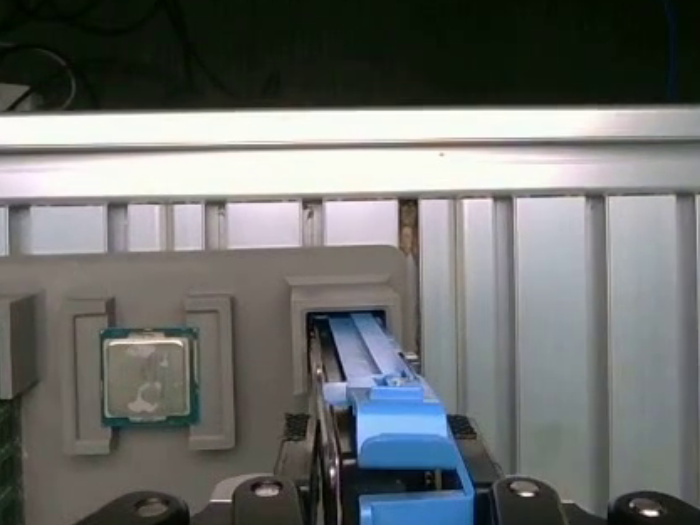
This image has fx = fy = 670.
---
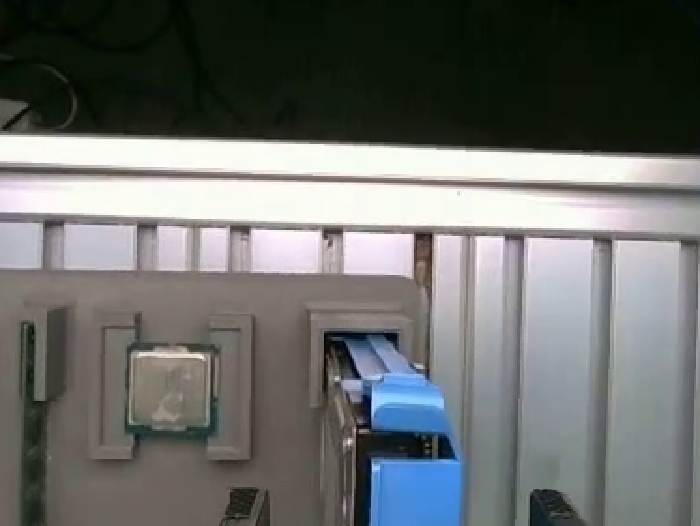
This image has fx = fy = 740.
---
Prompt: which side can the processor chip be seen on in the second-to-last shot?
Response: left

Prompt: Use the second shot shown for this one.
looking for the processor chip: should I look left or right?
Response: left

